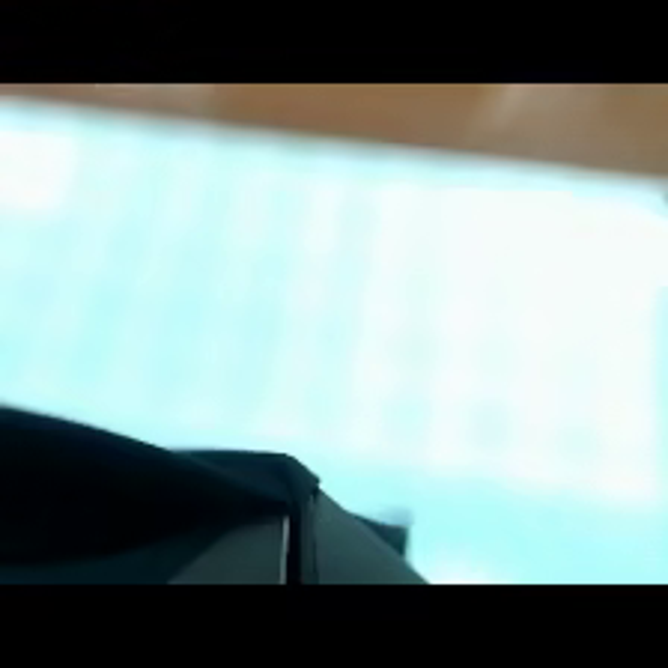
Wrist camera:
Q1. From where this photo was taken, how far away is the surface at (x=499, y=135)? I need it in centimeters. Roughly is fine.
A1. About 73 cm.

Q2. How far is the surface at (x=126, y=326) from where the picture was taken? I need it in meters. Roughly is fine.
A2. About 0.67 m.

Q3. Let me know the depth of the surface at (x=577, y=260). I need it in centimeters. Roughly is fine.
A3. About 68 cm.

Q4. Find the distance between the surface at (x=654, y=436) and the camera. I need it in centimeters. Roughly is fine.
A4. About 61 cm.

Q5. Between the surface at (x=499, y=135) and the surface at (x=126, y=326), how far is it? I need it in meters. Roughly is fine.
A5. About 0.44 m.

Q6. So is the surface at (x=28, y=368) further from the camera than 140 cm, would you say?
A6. No.

